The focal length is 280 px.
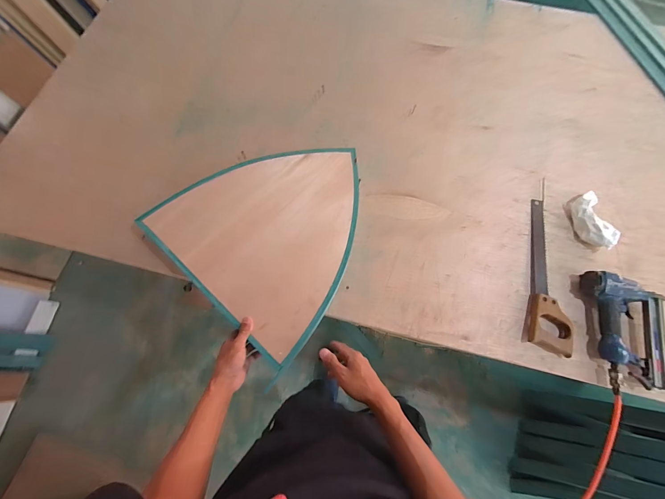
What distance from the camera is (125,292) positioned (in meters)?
1.631

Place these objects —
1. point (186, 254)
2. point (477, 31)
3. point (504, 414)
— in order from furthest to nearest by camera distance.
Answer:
point (504, 414) → point (477, 31) → point (186, 254)

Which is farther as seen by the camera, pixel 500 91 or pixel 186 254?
pixel 500 91

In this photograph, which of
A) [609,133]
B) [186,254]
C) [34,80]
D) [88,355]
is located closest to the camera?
[186,254]

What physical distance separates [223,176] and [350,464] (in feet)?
2.069

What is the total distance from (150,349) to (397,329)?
130.9 centimetres

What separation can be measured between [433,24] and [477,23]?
0.461 feet

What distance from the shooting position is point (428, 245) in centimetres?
71.0

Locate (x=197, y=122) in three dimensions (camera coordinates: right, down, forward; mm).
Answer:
(-395, -371, 830)

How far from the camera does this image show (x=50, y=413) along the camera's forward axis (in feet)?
4.241

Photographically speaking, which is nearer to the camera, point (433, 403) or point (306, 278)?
point (306, 278)

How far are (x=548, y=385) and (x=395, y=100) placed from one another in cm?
130.4

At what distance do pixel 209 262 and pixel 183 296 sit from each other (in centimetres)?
94.9

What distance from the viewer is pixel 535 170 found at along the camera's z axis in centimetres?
77.3

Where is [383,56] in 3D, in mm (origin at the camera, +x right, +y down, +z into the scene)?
(168, -629, 924)

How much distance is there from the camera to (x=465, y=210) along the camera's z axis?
74.5 cm

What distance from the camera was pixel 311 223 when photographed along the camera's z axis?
26.99 inches

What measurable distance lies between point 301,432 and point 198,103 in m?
0.896

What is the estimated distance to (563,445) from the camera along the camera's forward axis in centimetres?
114.8

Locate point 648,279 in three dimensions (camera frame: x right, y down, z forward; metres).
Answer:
(0.762, 0.073, 0.684)

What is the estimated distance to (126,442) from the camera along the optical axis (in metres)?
1.192

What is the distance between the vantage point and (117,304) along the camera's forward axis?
1.605 metres

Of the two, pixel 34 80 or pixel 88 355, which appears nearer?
pixel 34 80
